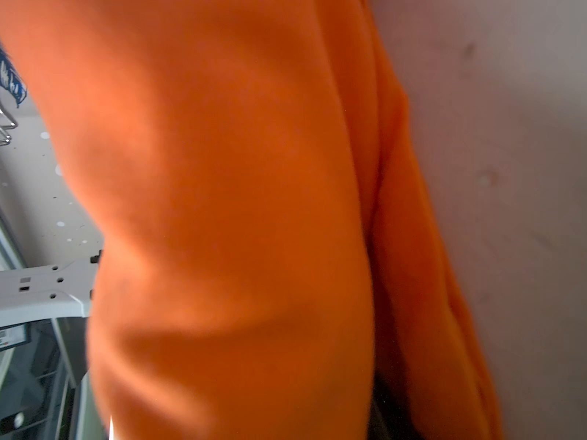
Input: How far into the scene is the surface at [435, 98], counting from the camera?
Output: 5.2 centimeters
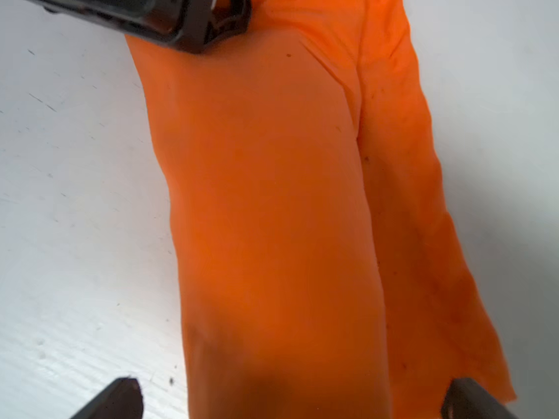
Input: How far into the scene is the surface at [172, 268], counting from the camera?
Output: 18.3 centimeters
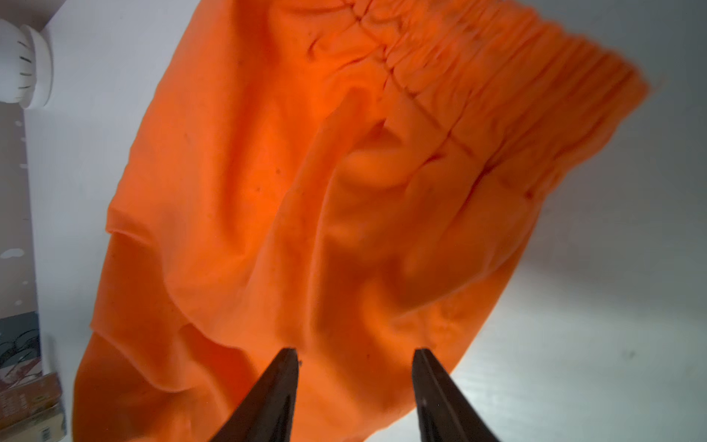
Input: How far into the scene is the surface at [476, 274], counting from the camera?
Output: 11.5 centimeters
